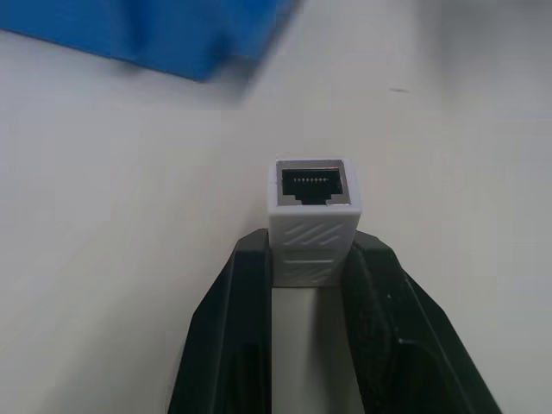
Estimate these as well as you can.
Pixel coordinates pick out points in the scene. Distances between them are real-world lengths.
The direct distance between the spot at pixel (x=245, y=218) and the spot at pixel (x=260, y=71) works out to 83 mm.
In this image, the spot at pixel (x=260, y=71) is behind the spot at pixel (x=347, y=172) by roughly 75 mm.
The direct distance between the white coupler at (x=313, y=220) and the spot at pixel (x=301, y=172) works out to 13 mm.
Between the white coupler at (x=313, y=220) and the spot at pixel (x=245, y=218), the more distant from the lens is the spot at pixel (x=245, y=218).
